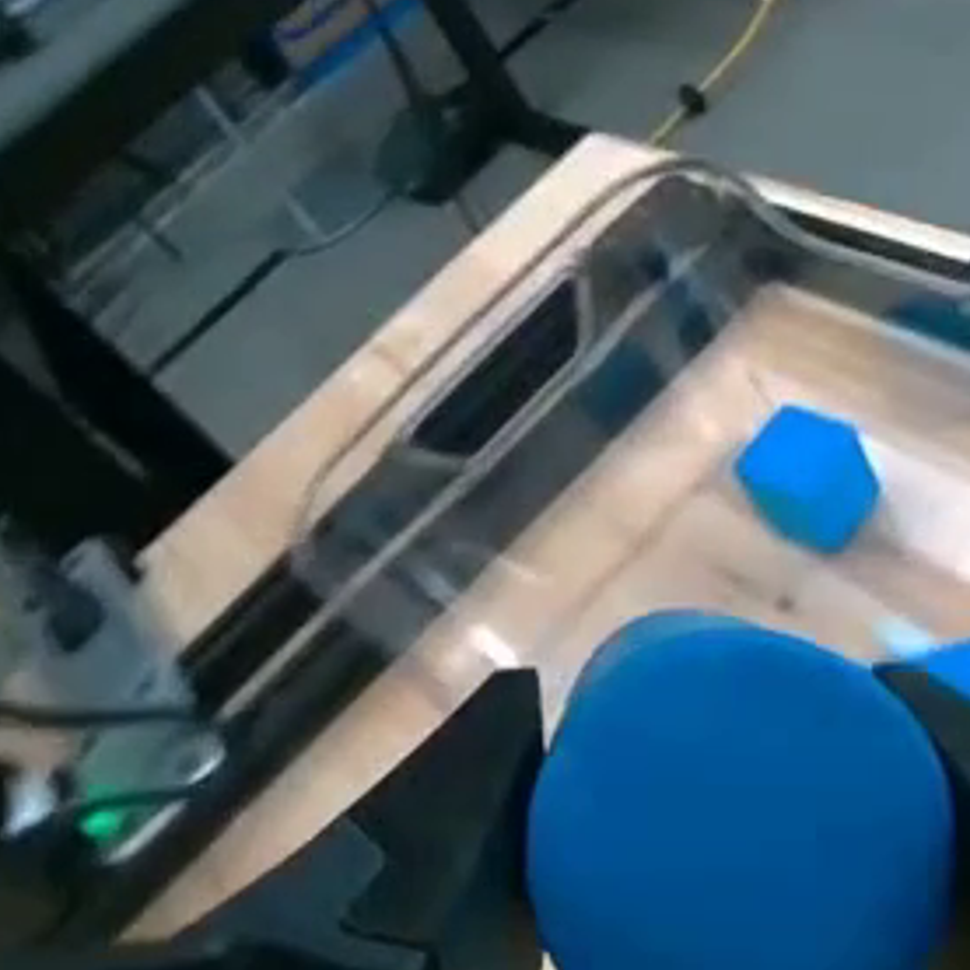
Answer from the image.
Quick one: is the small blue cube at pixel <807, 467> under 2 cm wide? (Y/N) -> N.
